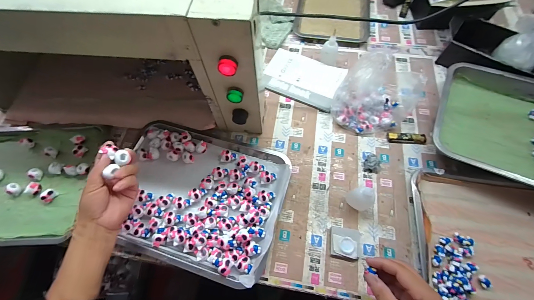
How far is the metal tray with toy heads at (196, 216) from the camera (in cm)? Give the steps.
Edges: (133, 150), (285, 193)
Real span ≈ 32.1 cm
Apparent span = √((285 − 133)² + (193 − 150)²) = 158 px
Focal length ≈ 230 px
Depth = focal length × real span / apparent span = 230 × 32.1 / 158 = 46.7 cm
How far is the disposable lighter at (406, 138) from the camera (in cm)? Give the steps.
Edges: (386, 137), (426, 139)
Real span ≈ 9.0 cm
Apparent span = √((426 − 386)² + (139 − 137)²) = 40 px
Depth = focal length × real span / apparent span = 230 × 9.0 / 40 = 51.8 cm
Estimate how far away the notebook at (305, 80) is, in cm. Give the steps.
Edges: (267, 64), (336, 90)
Real span ≈ 19.1 cm
Apparent span = √((336 − 267)² + (90 − 64)²) = 74 px
Depth = focal length × real span / apparent span = 230 × 19.1 / 74 = 59.4 cm
